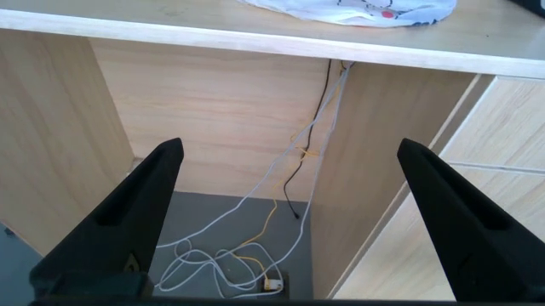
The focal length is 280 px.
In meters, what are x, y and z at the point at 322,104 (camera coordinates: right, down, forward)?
(0.155, -0.163, 0.874)

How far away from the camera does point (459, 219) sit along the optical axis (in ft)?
0.30

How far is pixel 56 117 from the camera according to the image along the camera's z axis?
2.301ft

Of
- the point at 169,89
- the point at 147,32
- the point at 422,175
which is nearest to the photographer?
the point at 422,175

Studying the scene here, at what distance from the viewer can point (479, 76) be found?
0.29 meters

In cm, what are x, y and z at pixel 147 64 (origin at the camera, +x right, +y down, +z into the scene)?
(-36.2, -27.3, 83.4)

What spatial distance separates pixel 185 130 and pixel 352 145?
1.943 ft

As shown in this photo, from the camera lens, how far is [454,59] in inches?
9.94

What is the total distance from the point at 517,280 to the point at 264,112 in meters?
0.88

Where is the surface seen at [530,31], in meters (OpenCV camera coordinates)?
(0.277, -0.136, 0.308)

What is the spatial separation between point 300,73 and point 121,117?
0.63 meters

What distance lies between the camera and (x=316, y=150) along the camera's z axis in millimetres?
1017

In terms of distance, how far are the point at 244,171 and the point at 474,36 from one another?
0.93 m

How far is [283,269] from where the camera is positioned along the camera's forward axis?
1.06 meters

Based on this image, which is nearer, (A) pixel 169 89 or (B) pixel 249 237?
(A) pixel 169 89

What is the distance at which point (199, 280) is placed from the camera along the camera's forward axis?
3.375 ft

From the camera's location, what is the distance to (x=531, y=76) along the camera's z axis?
0.858 ft

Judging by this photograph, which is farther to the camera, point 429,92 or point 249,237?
point 249,237

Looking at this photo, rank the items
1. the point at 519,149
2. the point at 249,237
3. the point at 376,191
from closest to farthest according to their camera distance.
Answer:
the point at 519,149 < the point at 376,191 < the point at 249,237

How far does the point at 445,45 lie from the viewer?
10.29 inches

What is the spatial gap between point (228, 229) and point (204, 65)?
0.64 meters

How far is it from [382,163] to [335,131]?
1.229 ft

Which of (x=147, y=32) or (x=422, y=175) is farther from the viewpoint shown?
(x=147, y=32)
